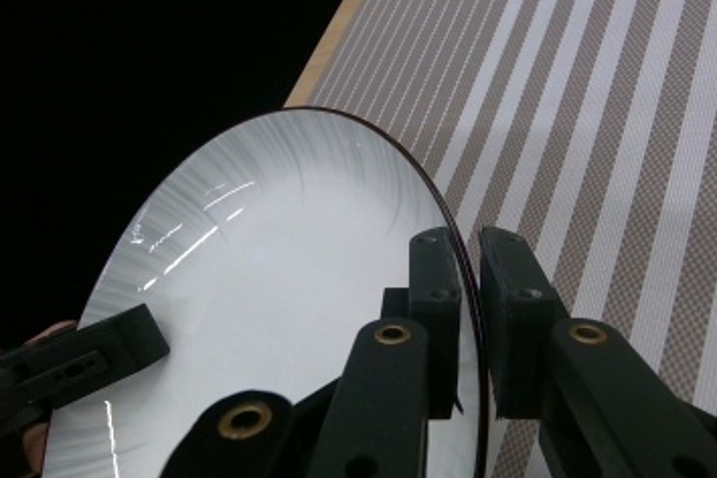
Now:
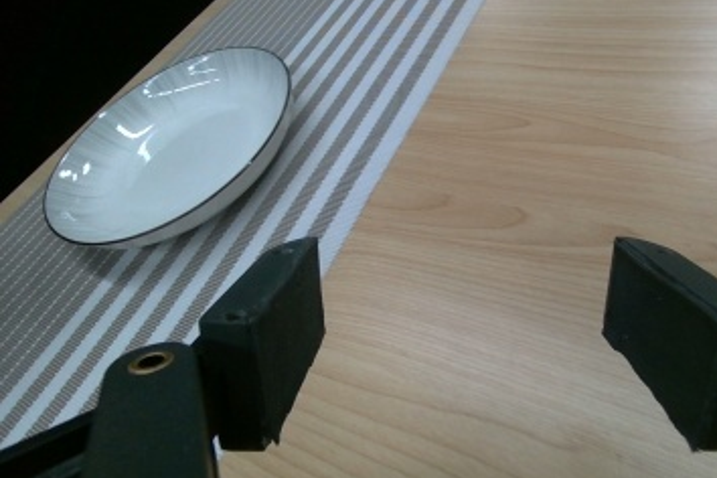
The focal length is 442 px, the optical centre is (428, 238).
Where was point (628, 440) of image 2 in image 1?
out of view
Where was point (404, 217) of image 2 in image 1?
out of view
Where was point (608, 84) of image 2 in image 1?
out of view
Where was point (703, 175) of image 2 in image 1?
out of view
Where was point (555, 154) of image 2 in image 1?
out of view
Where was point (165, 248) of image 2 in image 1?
hidden
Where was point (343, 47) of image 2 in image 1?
[578, 19]
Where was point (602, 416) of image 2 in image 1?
out of view
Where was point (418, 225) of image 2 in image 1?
out of view
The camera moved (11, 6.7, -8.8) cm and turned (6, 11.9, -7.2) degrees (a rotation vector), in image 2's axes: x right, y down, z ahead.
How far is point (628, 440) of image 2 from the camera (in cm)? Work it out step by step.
Match in image 1: out of view, so can't triangulate
Depth by eye ≈ 15.3 cm
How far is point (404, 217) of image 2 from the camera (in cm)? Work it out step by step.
Match in image 1: out of view, so can't triangulate
Depth by eye ≈ 23.5 cm
